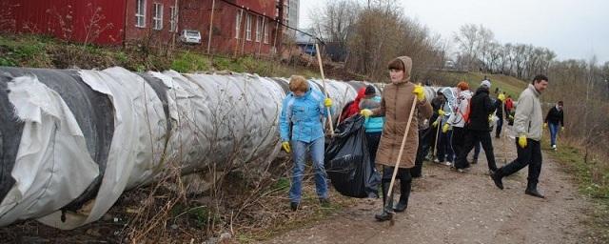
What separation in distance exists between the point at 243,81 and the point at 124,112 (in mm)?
2769

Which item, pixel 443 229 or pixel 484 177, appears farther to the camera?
pixel 484 177

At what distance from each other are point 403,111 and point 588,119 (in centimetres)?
2831

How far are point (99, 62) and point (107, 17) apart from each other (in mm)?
8419

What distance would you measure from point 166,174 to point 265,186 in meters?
1.32

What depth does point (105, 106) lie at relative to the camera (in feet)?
14.1

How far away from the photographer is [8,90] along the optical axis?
362cm

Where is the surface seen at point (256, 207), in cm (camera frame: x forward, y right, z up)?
(591, -52, -93)

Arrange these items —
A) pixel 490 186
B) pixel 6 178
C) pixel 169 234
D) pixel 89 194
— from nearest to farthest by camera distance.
pixel 6 178 < pixel 89 194 < pixel 169 234 < pixel 490 186

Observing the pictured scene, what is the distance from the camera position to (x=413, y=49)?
33.0m

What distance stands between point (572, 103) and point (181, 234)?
3171 cm

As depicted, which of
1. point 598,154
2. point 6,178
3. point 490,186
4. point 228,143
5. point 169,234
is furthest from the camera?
point 598,154

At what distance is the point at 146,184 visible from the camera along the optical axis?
16.3ft

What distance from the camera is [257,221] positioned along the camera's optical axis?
563 cm

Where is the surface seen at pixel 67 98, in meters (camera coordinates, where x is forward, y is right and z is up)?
(4.00, -1.75, 0.17)

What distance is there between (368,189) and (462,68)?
55.7 m

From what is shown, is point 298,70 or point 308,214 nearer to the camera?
point 308,214

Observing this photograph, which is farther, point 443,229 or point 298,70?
point 298,70

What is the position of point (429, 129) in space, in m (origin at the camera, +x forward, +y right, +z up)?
(9.70, 2.23, -0.13)

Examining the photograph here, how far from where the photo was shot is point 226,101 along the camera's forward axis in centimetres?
609

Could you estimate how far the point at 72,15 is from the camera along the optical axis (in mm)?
16406

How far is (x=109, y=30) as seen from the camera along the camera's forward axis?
52.4ft

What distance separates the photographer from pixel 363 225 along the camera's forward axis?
5.55 meters
